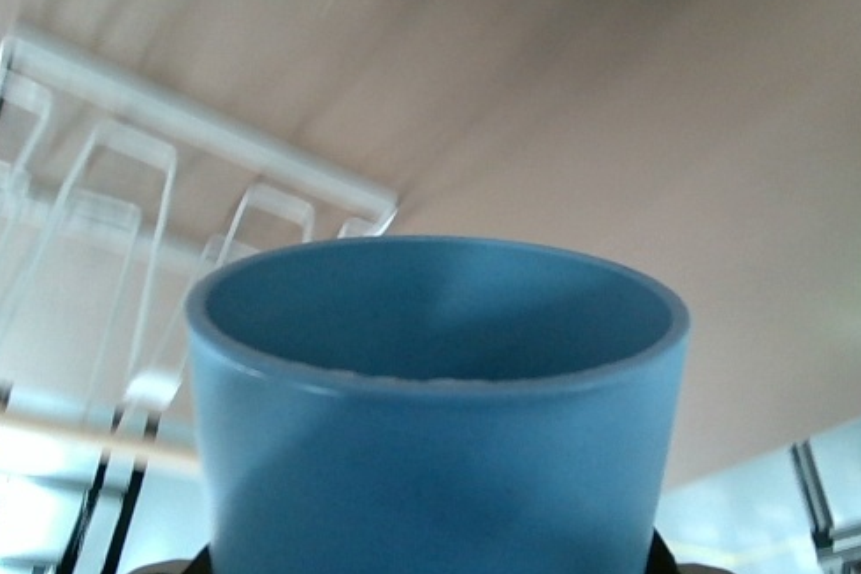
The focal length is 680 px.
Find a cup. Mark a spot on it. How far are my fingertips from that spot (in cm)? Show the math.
Where the fingertips would meet: pixel (447, 508), depth ≈ 16.4 cm
Cup: pixel (434, 437), depth ≈ 7.7 cm
Forward = object depth − fingertip depth = 7.7 − 16.4 = -8.7 cm
Right of the fingertips ≈ 0.4 cm
Down from the fingertips ≈ -4.1 cm
Distance = √(forward² + right² + down²) = √((-8.7)² + 0.4² + (-4.1)²) = 9.6 cm
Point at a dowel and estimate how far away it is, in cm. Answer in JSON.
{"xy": [46, 425], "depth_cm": 31.5}
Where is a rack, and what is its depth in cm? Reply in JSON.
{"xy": [150, 200], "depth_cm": 43.7}
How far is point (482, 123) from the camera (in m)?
0.394
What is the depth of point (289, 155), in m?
0.409
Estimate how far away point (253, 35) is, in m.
0.343
